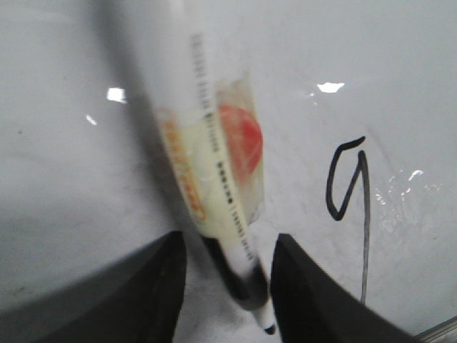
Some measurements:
For the marker, what's the left/right correction for the gripper? (Unit: mm)
Left by 5 millimetres
Homework: in the wrist camera image, how far above or below the gripper axis is the marker?
a: down by 28 millimetres
b: up by 28 millimetres
b
How far forward is the marker, measured from the fingertips along where the gripper points? (Unit: mm)
7 millimetres
